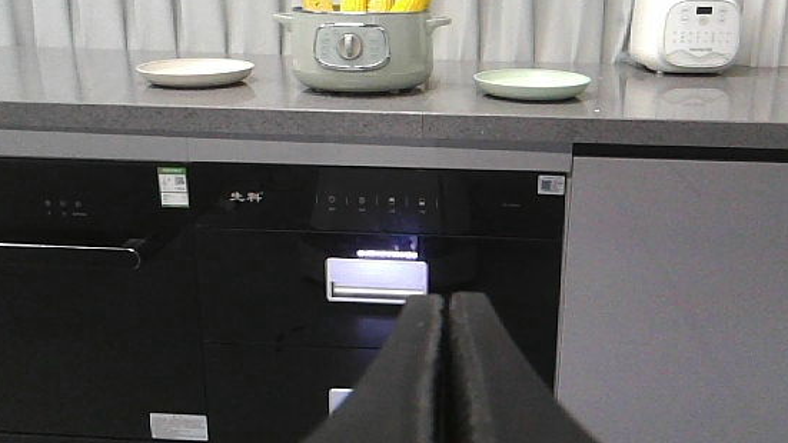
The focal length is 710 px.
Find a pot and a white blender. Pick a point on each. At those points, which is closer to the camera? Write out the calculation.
Pot: pixel (342, 52), depth ~ 111.4 cm
White blender: pixel (685, 26), depth ~ 140.1 cm
Comparison: 111.4 < 140.1
Answer: pot
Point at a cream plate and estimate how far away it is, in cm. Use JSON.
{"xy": [173, 70], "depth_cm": 130.0}
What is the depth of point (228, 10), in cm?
168.9
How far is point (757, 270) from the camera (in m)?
1.096
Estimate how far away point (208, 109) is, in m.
1.067
